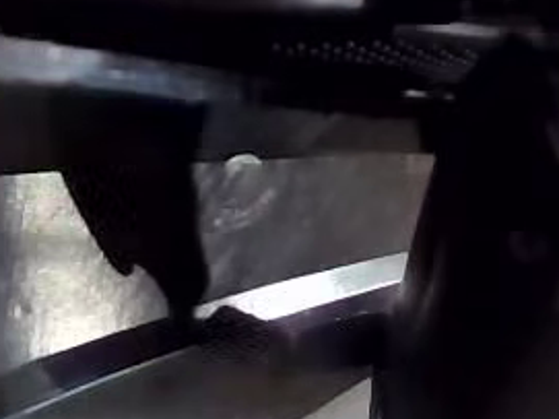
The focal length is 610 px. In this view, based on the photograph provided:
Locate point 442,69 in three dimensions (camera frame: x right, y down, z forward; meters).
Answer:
(0.018, -0.015, 0.068)

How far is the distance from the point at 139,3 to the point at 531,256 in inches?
1.67

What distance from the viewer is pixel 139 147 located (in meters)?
0.071

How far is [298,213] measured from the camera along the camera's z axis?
95mm

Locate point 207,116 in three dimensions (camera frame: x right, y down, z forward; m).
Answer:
(-0.008, -0.010, 0.071)

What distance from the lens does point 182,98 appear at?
0.067m

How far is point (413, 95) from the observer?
0.246 ft

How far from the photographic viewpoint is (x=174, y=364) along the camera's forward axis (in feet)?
0.291

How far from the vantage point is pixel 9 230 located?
0.231 feet

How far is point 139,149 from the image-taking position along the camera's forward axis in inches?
2.79

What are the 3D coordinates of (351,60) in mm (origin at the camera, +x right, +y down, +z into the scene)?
(8, -16, 68)

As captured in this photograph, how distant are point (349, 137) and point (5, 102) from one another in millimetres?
44

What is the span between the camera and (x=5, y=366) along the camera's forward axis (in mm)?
75

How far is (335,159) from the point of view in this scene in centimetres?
9.7
